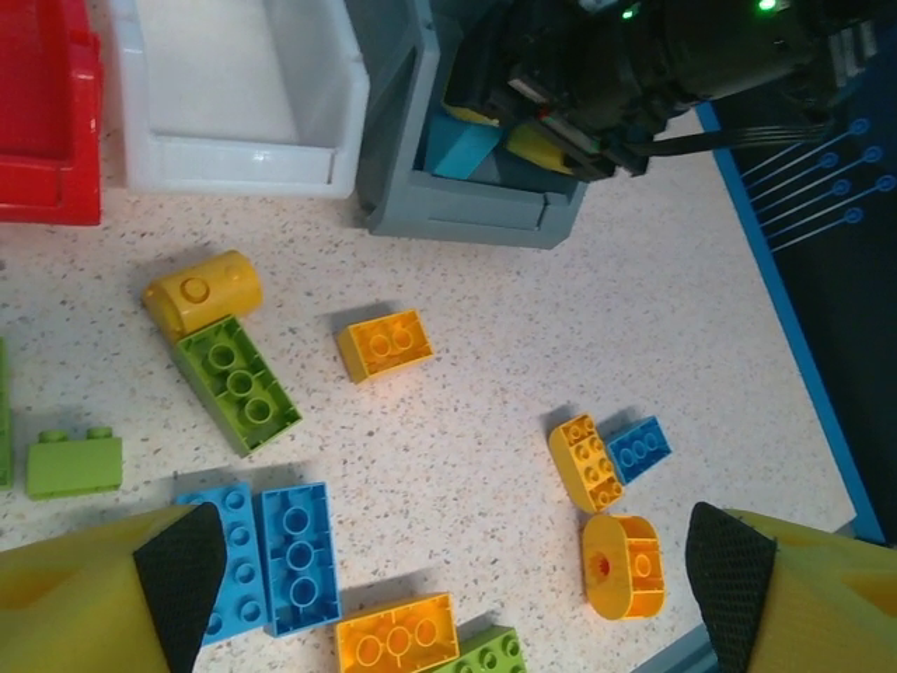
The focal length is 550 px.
Question: alignment move for the orange brick at <394, 637>?
Options: left: 3.0 cm, down: 18.4 cm | left: 3.0 cm, up: 18.4 cm | right: 3.0 cm, up: 18.4 cm | right: 3.0 cm, down: 18.4 cm
Answer: left: 3.0 cm, down: 18.4 cm

Question: How far past the fingertips, in the pointing direction, is the orange brick at <394, 637>?
Options: 10.5 cm | 18.6 cm
Answer: 10.5 cm

Question: Which side of the fingers is the small green brick at <73, 463> on, and how far over?
Options: left: 15.1 cm | right: 15.1 cm
Answer: left: 15.1 cm

Question: Figure out whether the long green brick at <234, 382> lies left or right of the hand.
Options: left | right
Answer: left

